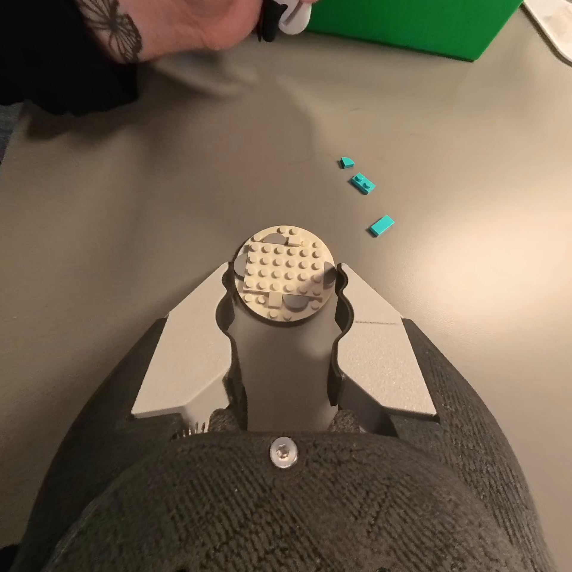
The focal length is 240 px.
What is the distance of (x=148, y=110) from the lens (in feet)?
0.624

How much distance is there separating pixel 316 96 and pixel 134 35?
13.2 cm

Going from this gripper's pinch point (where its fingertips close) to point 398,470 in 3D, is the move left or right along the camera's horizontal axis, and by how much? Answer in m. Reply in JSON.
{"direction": "right", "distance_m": 0.022}

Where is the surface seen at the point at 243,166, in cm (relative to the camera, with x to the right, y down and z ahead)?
(-3.2, -8.9, 17.8)

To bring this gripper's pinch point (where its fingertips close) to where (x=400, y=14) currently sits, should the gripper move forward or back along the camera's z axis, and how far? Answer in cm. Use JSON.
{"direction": "forward", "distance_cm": 4.6}

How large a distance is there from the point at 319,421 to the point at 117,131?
247 millimetres

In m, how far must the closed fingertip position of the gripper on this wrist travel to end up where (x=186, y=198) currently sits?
0.086

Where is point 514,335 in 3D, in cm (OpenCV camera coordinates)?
(14.2, 3.0, 14.9)

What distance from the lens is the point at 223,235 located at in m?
0.162

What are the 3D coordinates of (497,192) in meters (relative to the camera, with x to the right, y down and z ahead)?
(0.159, -0.070, 0.179)

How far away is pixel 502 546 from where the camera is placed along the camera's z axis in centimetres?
3.9

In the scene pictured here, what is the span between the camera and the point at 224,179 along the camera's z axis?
174 mm

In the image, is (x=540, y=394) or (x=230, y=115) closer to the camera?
(x=540, y=394)

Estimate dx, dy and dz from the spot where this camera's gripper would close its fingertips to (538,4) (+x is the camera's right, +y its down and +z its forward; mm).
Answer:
(254, -270, 88)

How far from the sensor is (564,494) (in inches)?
4.93

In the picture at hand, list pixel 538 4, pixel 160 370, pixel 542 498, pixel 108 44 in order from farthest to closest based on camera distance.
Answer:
pixel 538 4, pixel 108 44, pixel 542 498, pixel 160 370

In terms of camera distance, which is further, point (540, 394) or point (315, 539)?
point (540, 394)

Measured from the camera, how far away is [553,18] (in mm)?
236

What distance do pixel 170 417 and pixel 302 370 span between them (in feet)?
0.290

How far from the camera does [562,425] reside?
0.135m

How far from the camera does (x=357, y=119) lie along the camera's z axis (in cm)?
19.6

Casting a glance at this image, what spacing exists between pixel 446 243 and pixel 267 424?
0.537 feet

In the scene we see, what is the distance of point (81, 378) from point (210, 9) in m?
0.233

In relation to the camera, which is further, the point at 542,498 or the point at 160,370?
the point at 542,498

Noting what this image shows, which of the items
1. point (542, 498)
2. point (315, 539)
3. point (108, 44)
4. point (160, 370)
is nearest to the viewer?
point (315, 539)

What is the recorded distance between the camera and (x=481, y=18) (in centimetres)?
19.0

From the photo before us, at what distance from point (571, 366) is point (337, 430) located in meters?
0.182
